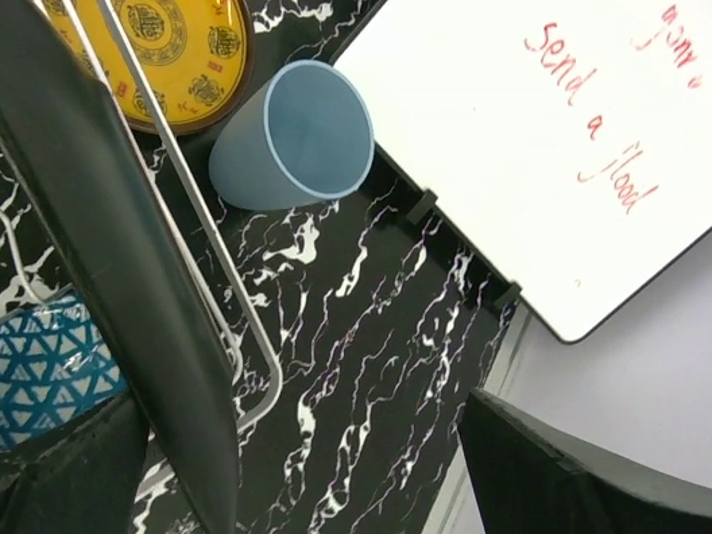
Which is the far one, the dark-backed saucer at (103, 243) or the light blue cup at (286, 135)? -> light blue cup
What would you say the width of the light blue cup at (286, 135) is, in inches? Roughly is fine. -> 3
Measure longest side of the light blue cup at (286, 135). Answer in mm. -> 112
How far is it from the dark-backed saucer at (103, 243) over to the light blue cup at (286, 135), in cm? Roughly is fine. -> 28
